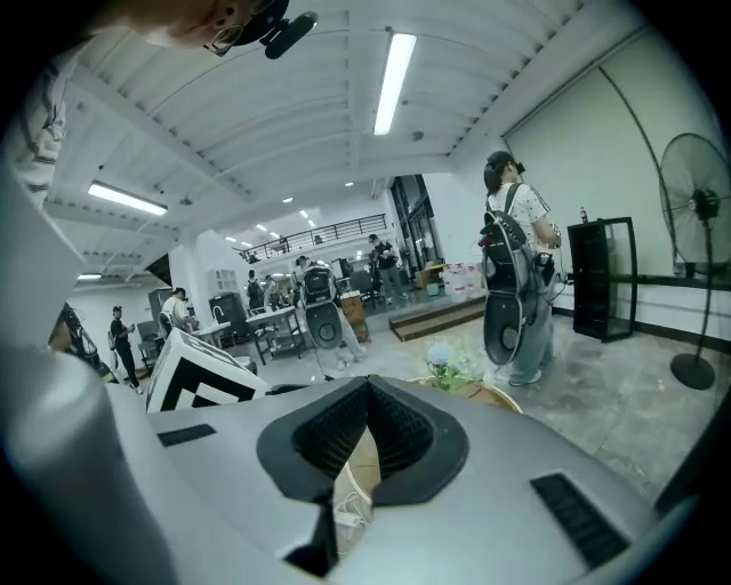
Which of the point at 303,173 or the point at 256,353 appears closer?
the point at 303,173

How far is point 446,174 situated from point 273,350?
4.67m

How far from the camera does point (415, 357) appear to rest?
1.80 meters

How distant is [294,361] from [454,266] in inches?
119.34

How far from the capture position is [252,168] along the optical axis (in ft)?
6.11

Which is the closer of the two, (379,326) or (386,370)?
(386,370)

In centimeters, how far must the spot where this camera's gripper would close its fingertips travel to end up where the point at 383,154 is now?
328.8

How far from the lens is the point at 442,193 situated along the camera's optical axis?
132.82 inches

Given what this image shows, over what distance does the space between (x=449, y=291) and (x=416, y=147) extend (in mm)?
2572

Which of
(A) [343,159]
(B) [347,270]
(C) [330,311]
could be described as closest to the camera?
(C) [330,311]

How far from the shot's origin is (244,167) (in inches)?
69.81

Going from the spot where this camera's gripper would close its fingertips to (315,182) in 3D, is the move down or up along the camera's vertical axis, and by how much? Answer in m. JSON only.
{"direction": "up", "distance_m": 1.913}

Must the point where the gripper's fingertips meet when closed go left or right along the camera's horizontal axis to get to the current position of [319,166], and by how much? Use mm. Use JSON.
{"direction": "left", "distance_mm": 749}

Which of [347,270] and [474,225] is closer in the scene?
[474,225]

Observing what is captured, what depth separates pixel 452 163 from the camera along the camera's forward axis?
8.682 ft

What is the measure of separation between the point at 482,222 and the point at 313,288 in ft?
9.71

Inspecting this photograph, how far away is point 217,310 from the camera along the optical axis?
243.9 centimetres

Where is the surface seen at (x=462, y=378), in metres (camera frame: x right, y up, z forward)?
(0.229, -0.205, 0.362)

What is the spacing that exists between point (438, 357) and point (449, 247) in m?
4.04

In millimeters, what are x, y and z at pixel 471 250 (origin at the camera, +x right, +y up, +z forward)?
(1959, 809, 2922)

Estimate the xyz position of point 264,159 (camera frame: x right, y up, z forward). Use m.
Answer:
(-1.388, 1.819, 1.786)

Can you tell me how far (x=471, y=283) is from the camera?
2.74 meters

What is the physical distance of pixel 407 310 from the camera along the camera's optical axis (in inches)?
113.22

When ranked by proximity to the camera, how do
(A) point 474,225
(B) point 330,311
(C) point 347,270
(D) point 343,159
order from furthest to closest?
(C) point 347,270
(A) point 474,225
(D) point 343,159
(B) point 330,311

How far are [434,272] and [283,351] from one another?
3.78 meters

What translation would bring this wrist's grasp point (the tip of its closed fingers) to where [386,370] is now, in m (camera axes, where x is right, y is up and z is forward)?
(0.205, -0.729, 1.556)

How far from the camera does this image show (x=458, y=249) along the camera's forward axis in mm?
3498
